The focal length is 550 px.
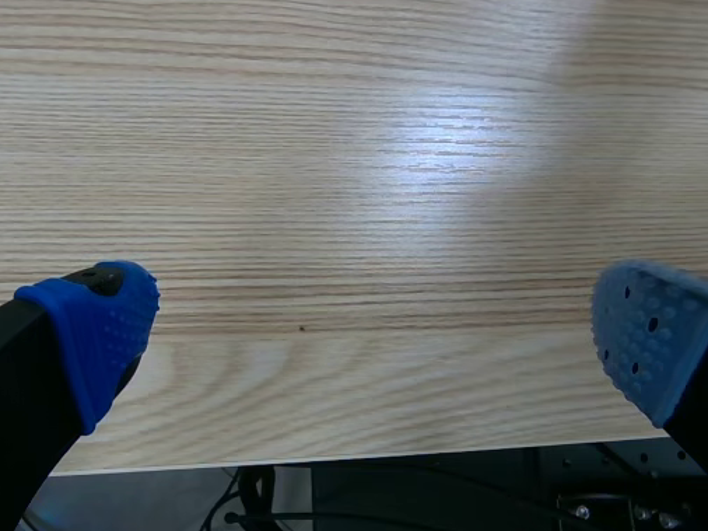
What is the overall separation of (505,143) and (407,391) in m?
0.091

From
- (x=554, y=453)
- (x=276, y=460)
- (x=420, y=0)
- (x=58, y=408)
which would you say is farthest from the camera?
(x=420, y=0)

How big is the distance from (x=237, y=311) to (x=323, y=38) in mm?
98

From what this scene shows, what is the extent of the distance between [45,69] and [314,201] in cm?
9.4

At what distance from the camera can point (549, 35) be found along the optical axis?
20.5 centimetres

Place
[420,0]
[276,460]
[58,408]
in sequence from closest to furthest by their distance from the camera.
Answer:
[58,408] < [276,460] < [420,0]

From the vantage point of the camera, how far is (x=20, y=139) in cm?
16.2

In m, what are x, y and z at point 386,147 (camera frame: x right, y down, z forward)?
(0.011, -0.039, 0.183)

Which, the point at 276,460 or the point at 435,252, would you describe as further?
the point at 435,252

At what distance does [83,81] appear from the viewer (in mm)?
169

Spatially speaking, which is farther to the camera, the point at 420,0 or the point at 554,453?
the point at 420,0

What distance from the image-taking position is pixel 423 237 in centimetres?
17.9

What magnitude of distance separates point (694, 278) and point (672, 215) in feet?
0.403

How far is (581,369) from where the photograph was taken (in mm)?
179

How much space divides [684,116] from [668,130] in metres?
0.010

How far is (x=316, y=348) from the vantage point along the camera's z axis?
16.5 centimetres

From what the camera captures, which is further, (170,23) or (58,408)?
(170,23)

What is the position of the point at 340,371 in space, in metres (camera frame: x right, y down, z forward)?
(-0.004, 0.032, 0.165)

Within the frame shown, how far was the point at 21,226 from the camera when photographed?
0.156 m

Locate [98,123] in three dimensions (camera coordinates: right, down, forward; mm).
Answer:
(-80, -44, 167)

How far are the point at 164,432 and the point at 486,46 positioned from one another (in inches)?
6.60

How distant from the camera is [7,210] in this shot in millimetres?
157

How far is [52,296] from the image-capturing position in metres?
0.081
